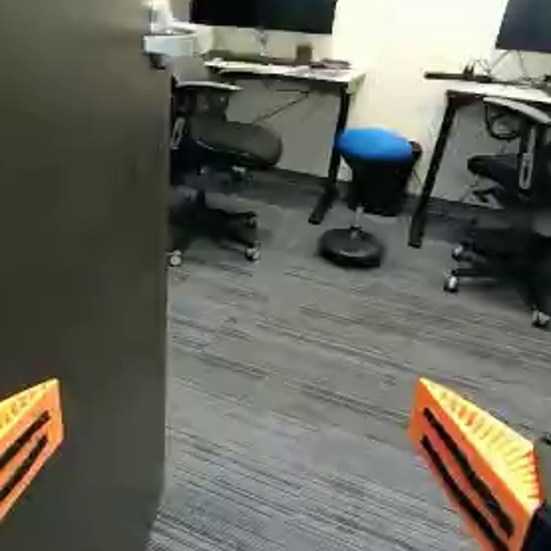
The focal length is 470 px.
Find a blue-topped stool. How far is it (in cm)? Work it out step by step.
Position in the image: (378, 156)
Opposite edges: (356, 268), (383, 129)
Apparent size = √((383 − 356)² + (268 − 129)²) = 142 px
Physical size ≈ 62.2 cm
Depth = focal length × physical size ÷ apparent size = 470 × 62.2 ÷ 142 = 205.9 cm
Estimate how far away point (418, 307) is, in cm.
198.5
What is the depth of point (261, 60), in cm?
272.6
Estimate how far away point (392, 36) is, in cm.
264.4
